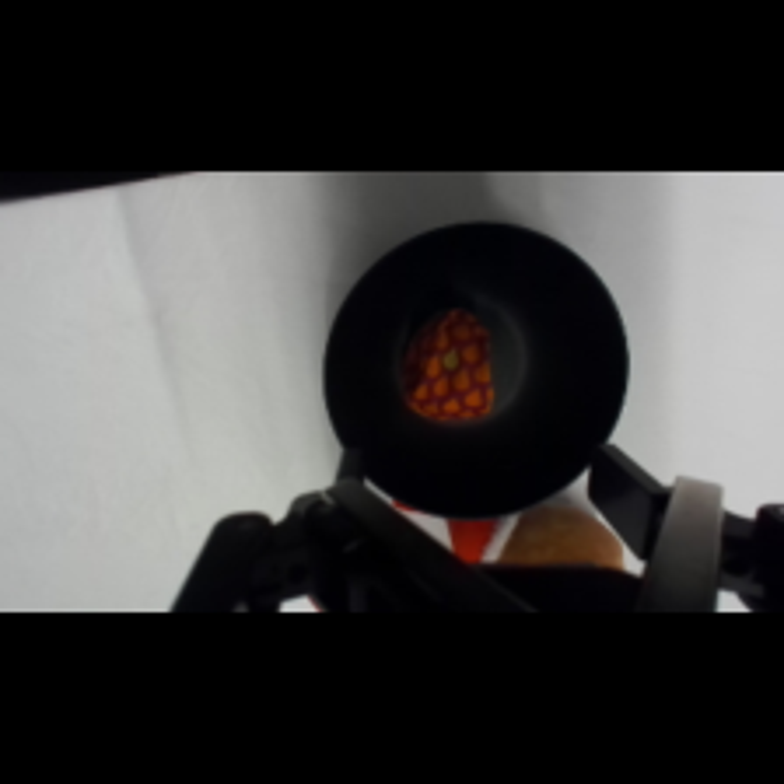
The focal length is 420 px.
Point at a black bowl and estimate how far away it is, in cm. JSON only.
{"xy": [558, 358], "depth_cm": 28.8}
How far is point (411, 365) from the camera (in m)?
0.292
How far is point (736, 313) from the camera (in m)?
0.296
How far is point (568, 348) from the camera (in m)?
0.279
